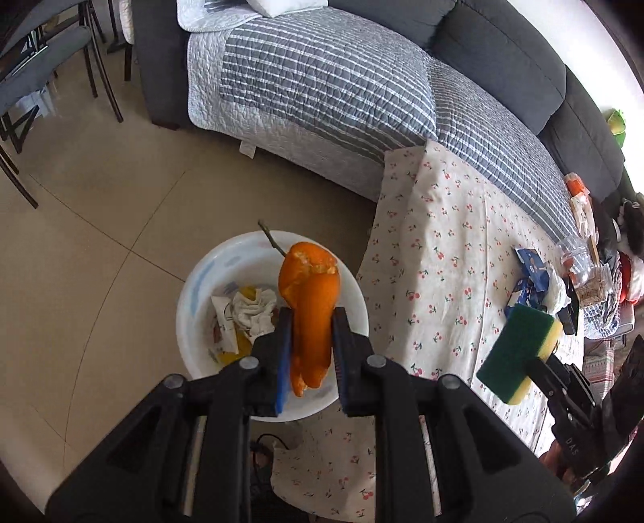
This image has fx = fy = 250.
1. Looking at this photo, what's the depth of the cherry-print cloth-covered counter at pixel (443, 250) (cm)? A rough figure will do.
29 cm
2. What depth does the camera see point (296, 183) at (cm)? A rough figure will do.
65 cm
3. please estimate depth for the tile floor at pixel (101, 209)
Give it in cm. A rough figure will do.
49 cm
4. i need the depth for point (340, 155)
Give it in cm. A rough figure will do.
50 cm
5. Tell me the distance from the viewpoint to point (135, 283). Give it in cm. A rough figure will do.
46 cm
